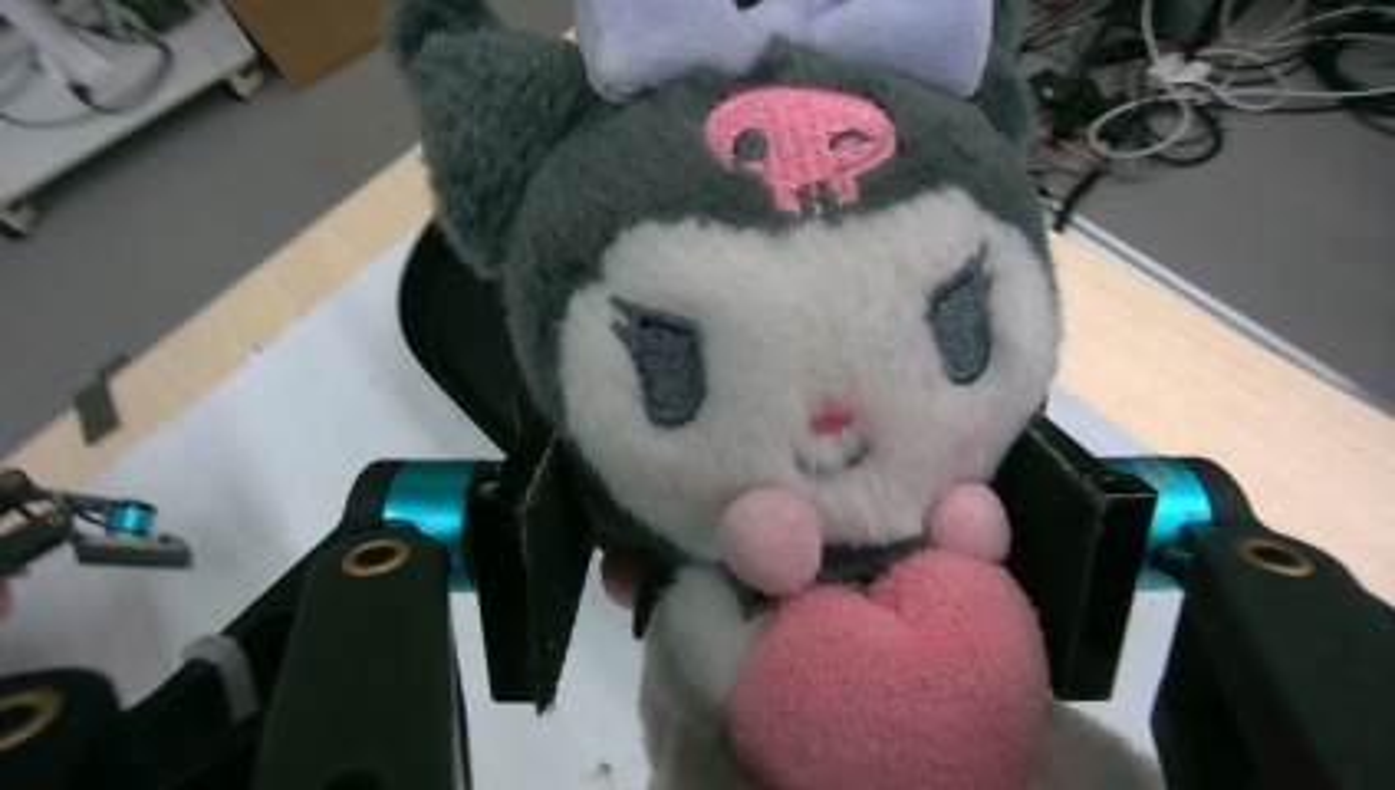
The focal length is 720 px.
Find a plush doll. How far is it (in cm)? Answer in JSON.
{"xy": [735, 189], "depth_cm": 6.6}
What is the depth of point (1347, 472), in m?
0.29
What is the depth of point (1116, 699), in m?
0.26
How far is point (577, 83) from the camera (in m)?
0.07
